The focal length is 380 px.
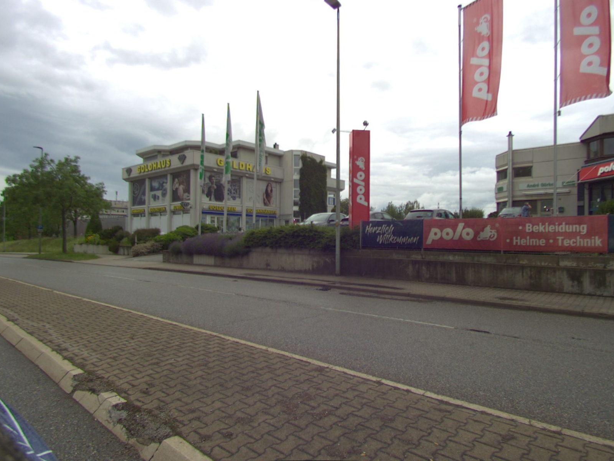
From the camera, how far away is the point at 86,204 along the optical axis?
34610mm

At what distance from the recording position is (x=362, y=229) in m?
14.5

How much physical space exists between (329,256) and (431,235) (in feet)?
14.1

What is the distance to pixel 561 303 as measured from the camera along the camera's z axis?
28.1 feet

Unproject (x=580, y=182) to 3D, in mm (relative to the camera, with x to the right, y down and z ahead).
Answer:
(19110, -3256, 26283)

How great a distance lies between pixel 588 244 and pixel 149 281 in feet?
44.7

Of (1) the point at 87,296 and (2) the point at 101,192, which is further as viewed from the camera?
(2) the point at 101,192

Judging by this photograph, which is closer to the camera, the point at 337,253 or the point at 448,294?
the point at 448,294

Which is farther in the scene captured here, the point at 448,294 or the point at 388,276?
the point at 388,276

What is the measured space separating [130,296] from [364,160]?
9877 mm

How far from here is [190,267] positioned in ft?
67.9

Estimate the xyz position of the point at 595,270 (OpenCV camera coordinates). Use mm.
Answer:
(7323, 978, 9550)

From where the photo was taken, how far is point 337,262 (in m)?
14.6

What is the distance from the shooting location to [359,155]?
15.5m

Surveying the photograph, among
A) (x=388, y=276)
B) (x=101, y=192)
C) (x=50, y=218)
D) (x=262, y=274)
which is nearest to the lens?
(x=388, y=276)

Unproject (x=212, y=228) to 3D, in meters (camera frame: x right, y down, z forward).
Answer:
(-9.34, -0.20, 38.02)

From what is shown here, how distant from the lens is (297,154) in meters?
50.1

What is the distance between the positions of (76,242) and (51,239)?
51.3ft

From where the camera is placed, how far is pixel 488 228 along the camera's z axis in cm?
1143

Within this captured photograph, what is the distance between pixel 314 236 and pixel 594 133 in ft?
81.0

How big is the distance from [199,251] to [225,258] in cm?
194

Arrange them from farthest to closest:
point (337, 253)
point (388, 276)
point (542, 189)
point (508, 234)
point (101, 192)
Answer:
point (101, 192) → point (542, 189) → point (337, 253) → point (388, 276) → point (508, 234)

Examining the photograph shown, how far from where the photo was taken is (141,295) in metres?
10.1
